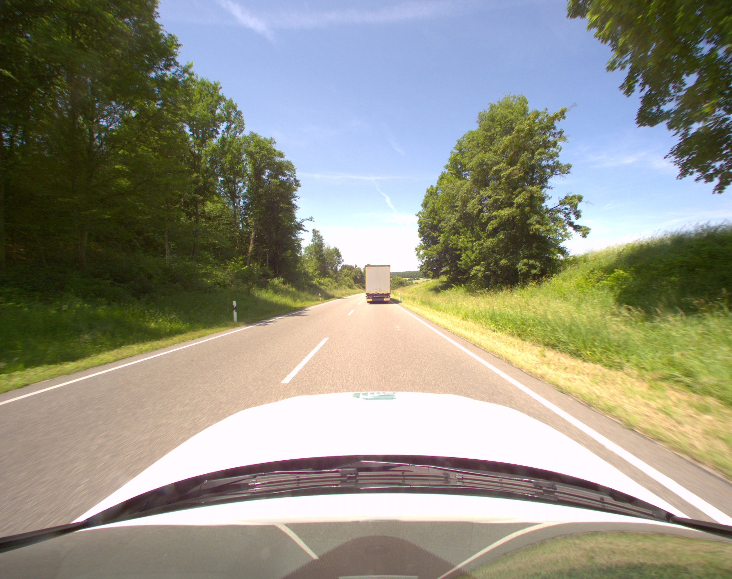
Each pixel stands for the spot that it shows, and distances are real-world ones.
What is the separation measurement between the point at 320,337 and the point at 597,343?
7087mm

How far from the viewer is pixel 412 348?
6976 millimetres

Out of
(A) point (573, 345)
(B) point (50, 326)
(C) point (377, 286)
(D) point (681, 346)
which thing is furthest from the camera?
(C) point (377, 286)

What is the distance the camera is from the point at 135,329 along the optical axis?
11.3 metres

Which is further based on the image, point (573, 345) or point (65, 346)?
point (65, 346)

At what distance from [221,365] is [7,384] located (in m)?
3.24

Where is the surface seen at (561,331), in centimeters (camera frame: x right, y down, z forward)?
(460, 104, 663)

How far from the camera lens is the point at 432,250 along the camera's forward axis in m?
32.4

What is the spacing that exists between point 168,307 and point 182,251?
55.2ft

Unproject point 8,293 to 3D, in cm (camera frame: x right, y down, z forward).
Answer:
(-1461, 22, 1104)

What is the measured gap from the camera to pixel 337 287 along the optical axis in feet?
262

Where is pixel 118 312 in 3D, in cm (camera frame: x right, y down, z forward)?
(-1068, 103, 1159)

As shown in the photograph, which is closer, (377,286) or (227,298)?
(227,298)

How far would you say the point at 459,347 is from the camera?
7066mm

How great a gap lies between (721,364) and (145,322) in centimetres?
1733

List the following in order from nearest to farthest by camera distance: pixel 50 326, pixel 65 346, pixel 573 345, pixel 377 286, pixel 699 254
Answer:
pixel 573 345 → pixel 65 346 → pixel 50 326 → pixel 699 254 → pixel 377 286

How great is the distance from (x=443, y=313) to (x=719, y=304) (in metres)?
11.4

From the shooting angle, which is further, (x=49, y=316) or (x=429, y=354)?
(x=49, y=316)

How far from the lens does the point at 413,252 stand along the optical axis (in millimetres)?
41207

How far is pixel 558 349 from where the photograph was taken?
6.75 metres

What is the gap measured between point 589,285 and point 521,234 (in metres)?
8.44

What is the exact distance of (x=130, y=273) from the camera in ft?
58.7

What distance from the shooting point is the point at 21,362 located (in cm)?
621
